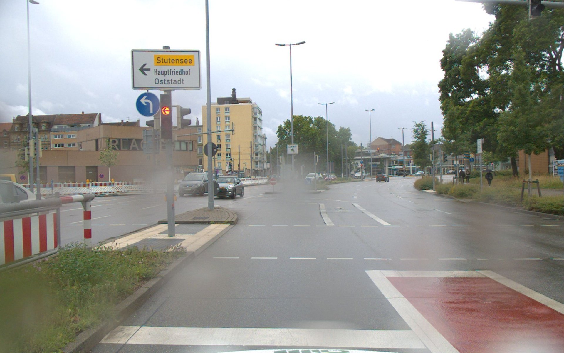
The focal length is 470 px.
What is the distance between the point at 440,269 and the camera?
25.9 feet

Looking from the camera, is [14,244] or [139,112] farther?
[139,112]

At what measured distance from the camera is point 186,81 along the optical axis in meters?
12.0

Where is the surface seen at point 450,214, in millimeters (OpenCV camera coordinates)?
(6428, 1520, 18645)

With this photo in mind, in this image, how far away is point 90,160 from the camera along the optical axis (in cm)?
5554

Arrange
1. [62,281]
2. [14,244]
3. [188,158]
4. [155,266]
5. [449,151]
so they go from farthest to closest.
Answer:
1. [188,158]
2. [449,151]
3. [155,266]
4. [62,281]
5. [14,244]

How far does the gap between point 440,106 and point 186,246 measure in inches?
1850

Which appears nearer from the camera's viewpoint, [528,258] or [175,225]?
[528,258]

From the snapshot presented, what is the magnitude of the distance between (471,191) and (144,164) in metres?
42.4

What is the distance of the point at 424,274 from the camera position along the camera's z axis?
24.2 ft

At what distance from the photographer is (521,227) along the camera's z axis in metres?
14.0

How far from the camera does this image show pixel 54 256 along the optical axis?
300 inches

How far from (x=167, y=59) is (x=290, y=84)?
2908cm

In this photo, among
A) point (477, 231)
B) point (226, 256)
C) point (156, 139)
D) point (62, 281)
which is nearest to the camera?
point (62, 281)

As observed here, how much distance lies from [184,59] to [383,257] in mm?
6814

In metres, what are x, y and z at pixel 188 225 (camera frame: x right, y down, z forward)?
(-3.04, 1.52, 14.67)

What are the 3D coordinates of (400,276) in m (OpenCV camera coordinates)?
(1.73, 1.50, 7.23)

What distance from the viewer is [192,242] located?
10.9 metres

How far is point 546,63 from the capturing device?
5060 cm

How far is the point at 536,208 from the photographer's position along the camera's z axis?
1934 cm

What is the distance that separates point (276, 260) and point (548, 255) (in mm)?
5242

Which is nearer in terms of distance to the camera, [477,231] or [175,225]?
[477,231]

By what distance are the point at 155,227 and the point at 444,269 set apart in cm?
899
